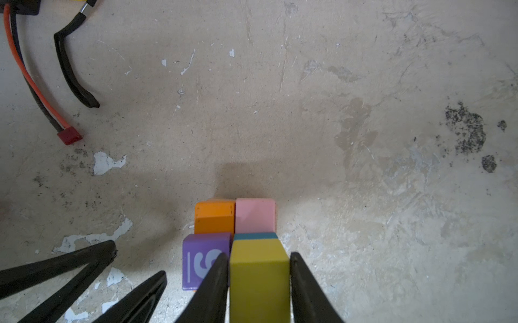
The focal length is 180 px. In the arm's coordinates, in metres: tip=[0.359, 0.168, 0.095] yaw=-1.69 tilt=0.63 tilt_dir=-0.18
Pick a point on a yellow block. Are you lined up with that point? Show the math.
Yellow block: at (259, 260)
Spot straight below the gripper: (256, 264)
Error right in the picture: about 0.002 m
Error up in the picture: about 0.004 m
Picture right, in the arm's axes = (cos(yaw), sin(yaw)) = (cos(-1.69), sin(-1.69)) = (-0.119, -0.993)
Picture up, in the arm's axes = (-sin(yaw), cos(yaw)) = (0.993, -0.119)
Move = error right * picture right + error up * picture up = 0.002 * (-0.119, -0.993) + 0.004 * (0.993, -0.119) = (0.004, -0.002) m
Goal = tip + move = (0.359, 0.168) + (0.004, -0.002) = (0.363, 0.166) m
Distance to move = sqrt(0.004^2 + (-0.002)^2) = 0.004 m
Lined up (within 0.02 m)? 0.004 < 0.02, so yes
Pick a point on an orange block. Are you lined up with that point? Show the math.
Orange block: at (214, 211)
Spot straight below the gripper: (256, 264)
Error right in the picture: about -0.029 m
Error up in the picture: about 0.022 m
Picture right, in the arm's axes = (cos(yaw), sin(yaw)) = (cos(-1.69), sin(-1.69)) = (-0.119, -0.993)
Picture up, in the arm's axes = (-sin(yaw), cos(yaw)) = (0.993, -0.119)
Move = error right * picture right + error up * picture up = -0.029 * (-0.119, -0.993) + 0.022 * (0.993, -0.119) = (0.025, 0.026) m
Goal = tip + move = (0.359, 0.168) + (0.025, 0.026) = (0.384, 0.194) m
Distance to move = sqrt(0.025^2 + 0.026^2) = 0.036 m
Lined up (within 0.02 m)? 0.036 >= 0.02, so no
